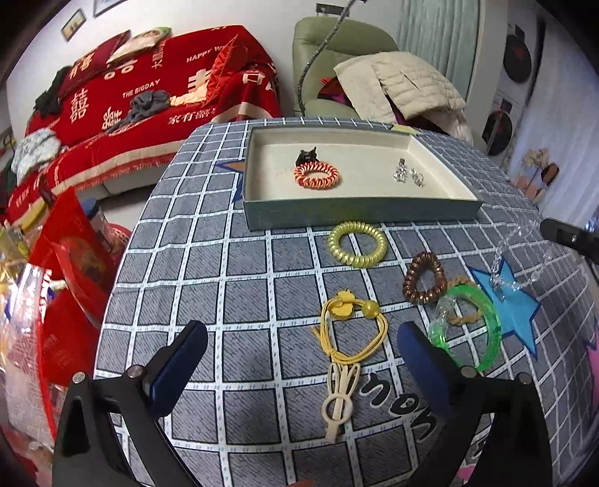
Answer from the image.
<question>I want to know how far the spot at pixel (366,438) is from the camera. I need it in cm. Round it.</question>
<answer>approximately 11 centimetres</answer>
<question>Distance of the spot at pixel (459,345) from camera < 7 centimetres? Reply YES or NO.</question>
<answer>NO</answer>
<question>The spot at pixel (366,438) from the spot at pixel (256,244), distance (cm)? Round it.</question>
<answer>approximately 18 centimetres</answer>
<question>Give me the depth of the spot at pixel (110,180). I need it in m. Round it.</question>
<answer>approximately 0.89 metres</answer>
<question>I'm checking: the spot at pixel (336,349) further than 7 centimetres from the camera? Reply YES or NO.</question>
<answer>YES</answer>
